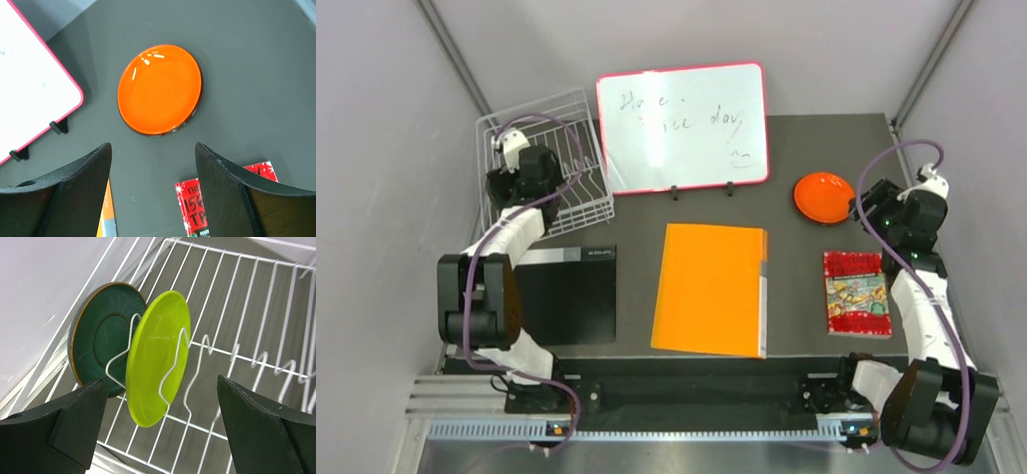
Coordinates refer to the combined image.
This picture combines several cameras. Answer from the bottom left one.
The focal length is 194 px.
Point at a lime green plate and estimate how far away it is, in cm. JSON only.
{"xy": [158, 357], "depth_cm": 21.6}
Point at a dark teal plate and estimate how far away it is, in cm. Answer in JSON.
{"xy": [101, 335], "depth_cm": 21.3}
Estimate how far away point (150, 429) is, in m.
0.265
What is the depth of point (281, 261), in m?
0.333
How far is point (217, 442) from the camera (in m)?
0.258
